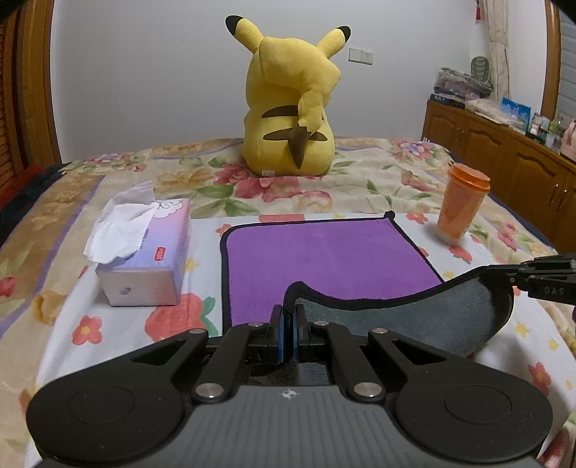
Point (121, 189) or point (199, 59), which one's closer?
point (121, 189)

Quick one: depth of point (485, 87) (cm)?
120.2

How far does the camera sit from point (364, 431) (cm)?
4.5

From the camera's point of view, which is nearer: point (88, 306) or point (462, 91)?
point (88, 306)

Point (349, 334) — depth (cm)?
9.3

